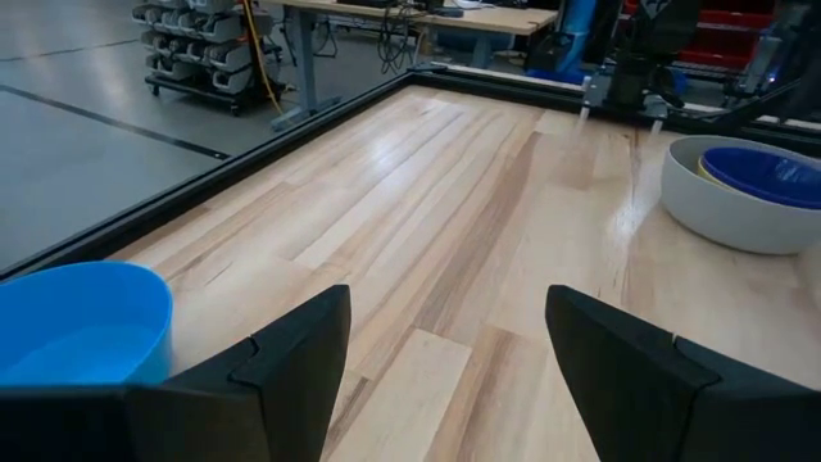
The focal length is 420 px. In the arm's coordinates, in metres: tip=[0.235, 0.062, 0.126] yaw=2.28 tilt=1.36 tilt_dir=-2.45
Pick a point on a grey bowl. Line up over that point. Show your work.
Grey bowl: at (736, 211)
Going straight down, the gripper lands: below the image
Offset right in the image: about 0.277 m
Offset up in the image: about 0.232 m
Image right, in the arm's axes = (cos(yaw), sin(yaw)) = (cos(2.28), sin(2.28)) = (-0.651, 0.759)
Image up, in the arm's axes = (-sin(yaw), cos(yaw)) = (-0.759, -0.651)
Move = offset right * image right + offset up * image up = 0.277 * (-0.651, 0.759) + 0.232 * (-0.759, -0.651) = (-0.356, 0.059) m
New position = tip + move = (0.235, 0.062) + (-0.356, 0.059) = (-0.121, 0.121) m
Distance to move = sqrt((-0.356)^2 + 0.059^2) = 0.361 m
Lined up already (within 0.02 m)? 0.361 >= 0.02, so no
